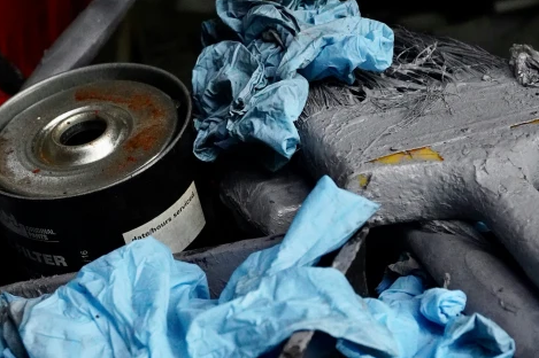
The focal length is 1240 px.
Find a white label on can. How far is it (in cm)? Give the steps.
Position in the image: (174, 223)
Opposite edges: (126, 242), (201, 208)
Size in pixels = √((201 - 126)² + (242 - 208)²) = 82 px
Physical size ≈ 3.5 cm
Distance from the camera = focal length × physical size / size in pixels = 1240 × 3.5 / 82 = 52.9 cm
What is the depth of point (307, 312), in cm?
42.2
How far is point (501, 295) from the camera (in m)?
0.457
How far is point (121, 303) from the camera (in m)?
0.452
